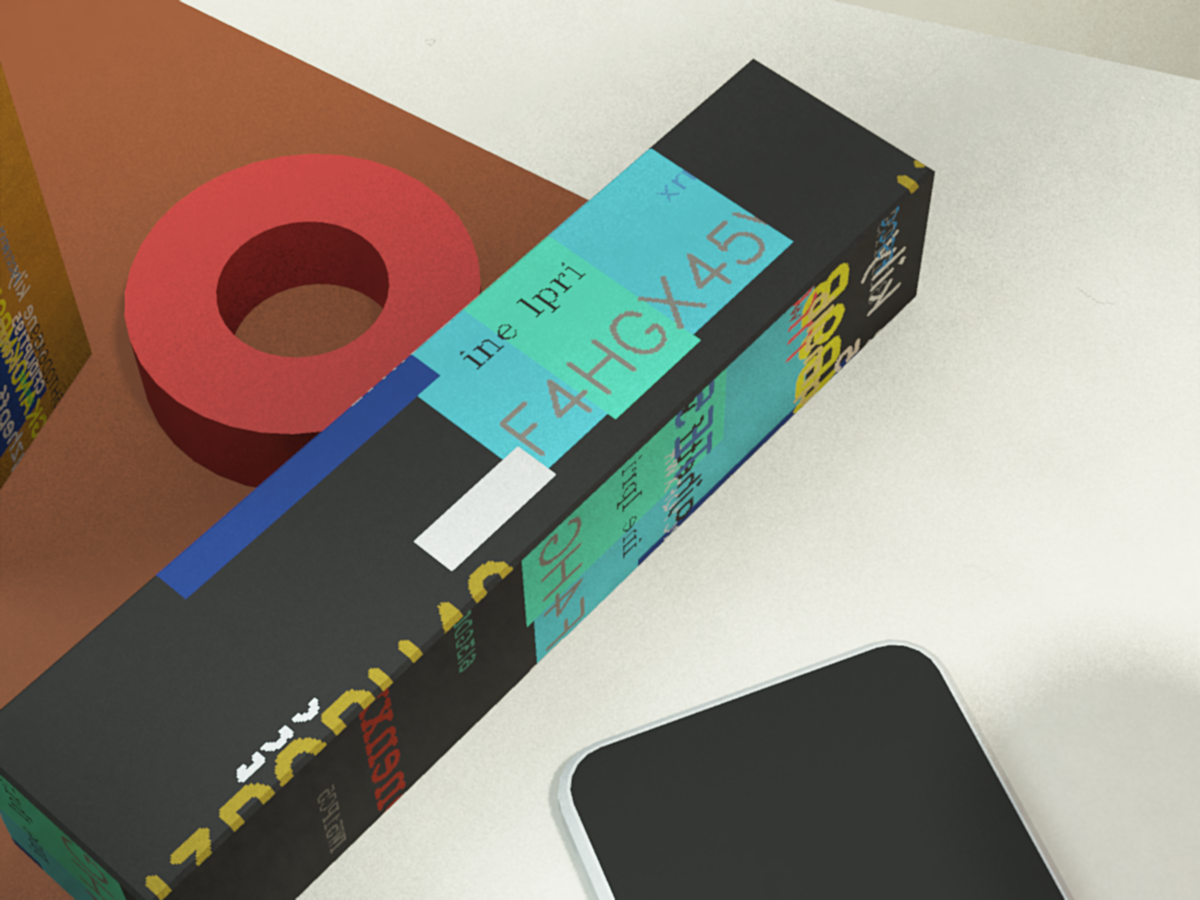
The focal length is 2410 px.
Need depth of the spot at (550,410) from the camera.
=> 0.405 m
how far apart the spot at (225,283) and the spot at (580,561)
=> 0.094 m
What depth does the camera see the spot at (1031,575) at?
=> 0.430 m
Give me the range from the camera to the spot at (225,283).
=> 0.451 m
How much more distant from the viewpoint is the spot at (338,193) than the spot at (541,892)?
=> 0.061 m
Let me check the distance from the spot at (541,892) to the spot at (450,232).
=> 0.128 m
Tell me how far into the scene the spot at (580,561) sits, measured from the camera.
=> 0.408 m
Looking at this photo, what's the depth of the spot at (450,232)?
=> 0.452 m
